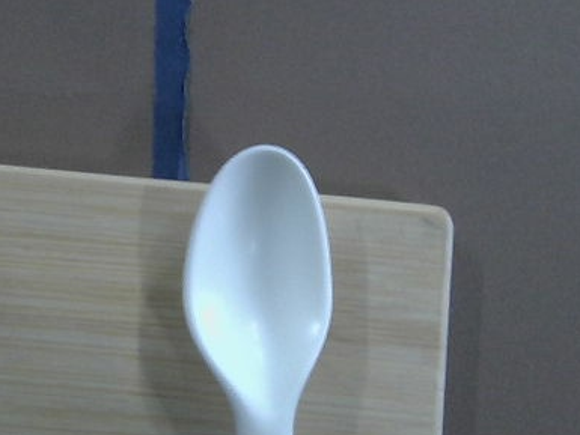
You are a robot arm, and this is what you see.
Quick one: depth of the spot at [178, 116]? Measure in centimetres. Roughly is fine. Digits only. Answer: 19
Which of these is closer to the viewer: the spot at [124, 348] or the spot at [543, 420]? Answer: spot at [124, 348]
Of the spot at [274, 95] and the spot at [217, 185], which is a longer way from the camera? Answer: spot at [274, 95]
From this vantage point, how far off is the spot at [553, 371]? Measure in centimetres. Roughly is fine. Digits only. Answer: 19
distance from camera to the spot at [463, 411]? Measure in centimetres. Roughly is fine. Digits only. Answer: 19
